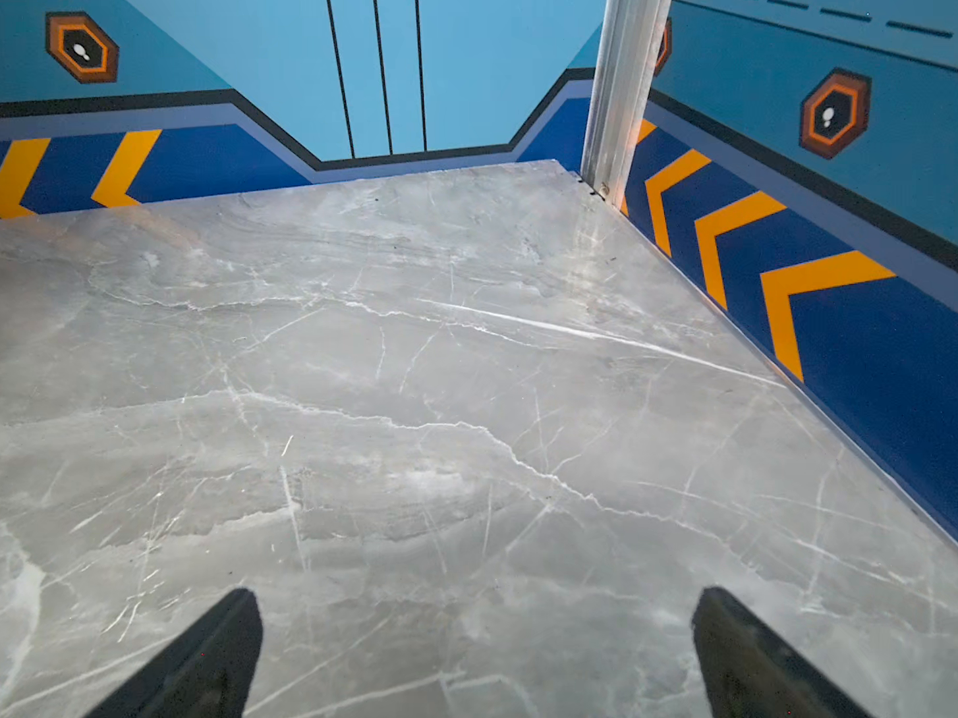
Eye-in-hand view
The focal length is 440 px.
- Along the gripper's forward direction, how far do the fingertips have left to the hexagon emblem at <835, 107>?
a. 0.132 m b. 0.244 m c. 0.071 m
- b
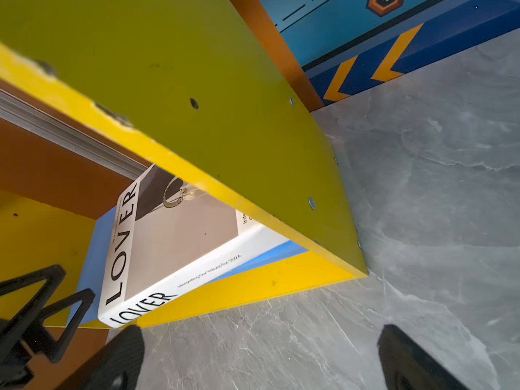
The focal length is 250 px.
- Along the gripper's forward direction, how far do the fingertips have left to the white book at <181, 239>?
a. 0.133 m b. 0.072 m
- a
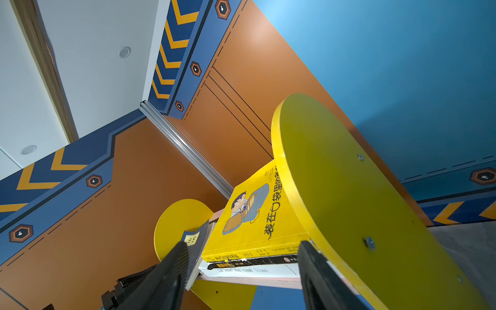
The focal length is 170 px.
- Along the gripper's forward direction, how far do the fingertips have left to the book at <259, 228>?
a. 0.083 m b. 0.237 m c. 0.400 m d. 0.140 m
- a
